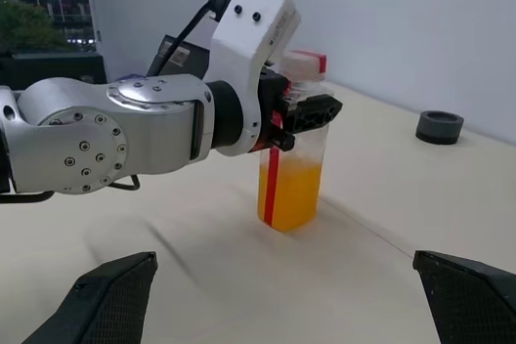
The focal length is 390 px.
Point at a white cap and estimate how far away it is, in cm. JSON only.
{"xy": [301, 65], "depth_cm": 31.2}
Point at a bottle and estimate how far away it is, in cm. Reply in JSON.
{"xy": [289, 175], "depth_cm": 37.2}
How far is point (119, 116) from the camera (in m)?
0.233
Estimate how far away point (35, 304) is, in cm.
28.5
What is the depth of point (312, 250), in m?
0.366
